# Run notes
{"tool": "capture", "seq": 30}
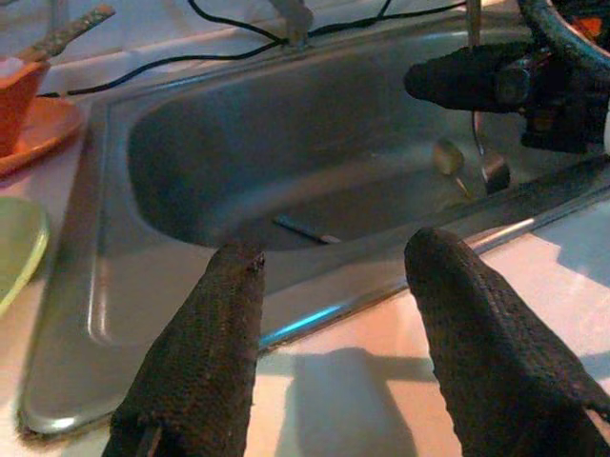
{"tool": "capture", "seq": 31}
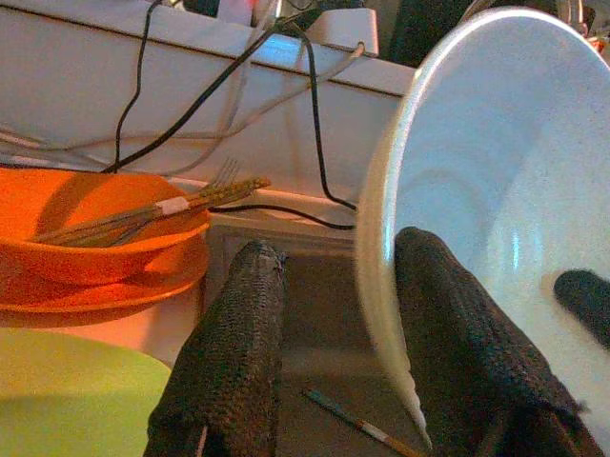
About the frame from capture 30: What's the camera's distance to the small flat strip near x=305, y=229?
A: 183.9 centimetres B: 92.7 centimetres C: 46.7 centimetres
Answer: C: 46.7 centimetres
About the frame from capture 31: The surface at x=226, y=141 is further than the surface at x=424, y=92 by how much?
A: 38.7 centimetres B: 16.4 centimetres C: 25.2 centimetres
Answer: A: 38.7 centimetres
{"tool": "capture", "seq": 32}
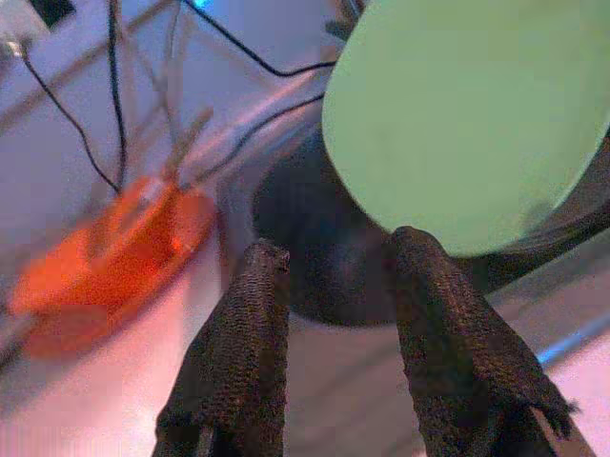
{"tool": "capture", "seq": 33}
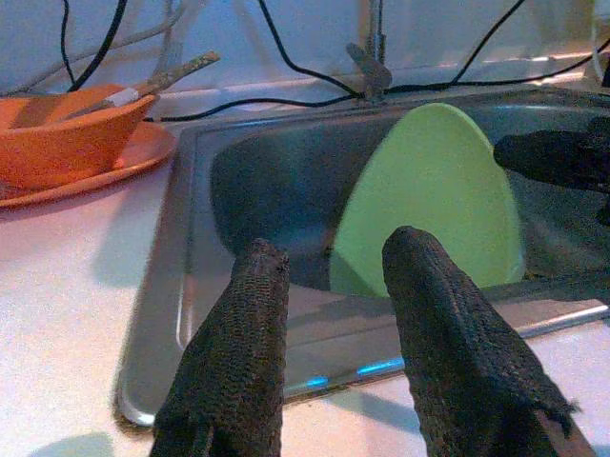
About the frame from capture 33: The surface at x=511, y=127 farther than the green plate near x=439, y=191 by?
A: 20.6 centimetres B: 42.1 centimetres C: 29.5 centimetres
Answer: A: 20.6 centimetres
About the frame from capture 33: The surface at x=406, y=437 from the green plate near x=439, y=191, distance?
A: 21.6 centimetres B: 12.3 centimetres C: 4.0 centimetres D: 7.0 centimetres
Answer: A: 21.6 centimetres
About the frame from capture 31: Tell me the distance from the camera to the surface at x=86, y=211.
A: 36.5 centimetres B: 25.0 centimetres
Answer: A: 36.5 centimetres
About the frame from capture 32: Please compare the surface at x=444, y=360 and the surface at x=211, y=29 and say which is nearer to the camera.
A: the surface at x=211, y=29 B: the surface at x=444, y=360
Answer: B: the surface at x=444, y=360
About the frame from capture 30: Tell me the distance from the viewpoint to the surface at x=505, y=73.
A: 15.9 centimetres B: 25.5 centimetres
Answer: A: 15.9 centimetres
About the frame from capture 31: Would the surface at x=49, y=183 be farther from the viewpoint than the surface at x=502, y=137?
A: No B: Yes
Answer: B: Yes
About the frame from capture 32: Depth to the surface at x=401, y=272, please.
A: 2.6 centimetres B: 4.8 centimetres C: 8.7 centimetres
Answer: C: 8.7 centimetres
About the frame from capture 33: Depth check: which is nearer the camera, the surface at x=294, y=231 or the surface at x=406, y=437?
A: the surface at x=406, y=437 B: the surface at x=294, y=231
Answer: A: the surface at x=406, y=437
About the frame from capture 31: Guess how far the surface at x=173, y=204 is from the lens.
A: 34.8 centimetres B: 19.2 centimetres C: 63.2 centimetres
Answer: A: 34.8 centimetres
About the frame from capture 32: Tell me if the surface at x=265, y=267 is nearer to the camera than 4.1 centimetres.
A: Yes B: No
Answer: B: No
